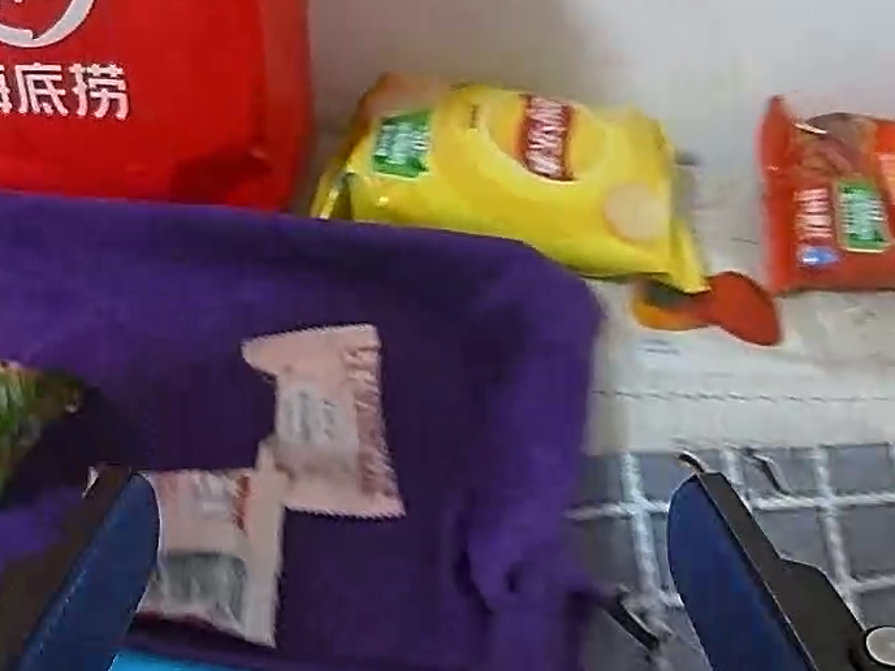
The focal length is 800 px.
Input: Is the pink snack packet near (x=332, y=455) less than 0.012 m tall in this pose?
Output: No.
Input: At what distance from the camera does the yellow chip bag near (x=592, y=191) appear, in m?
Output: 0.384
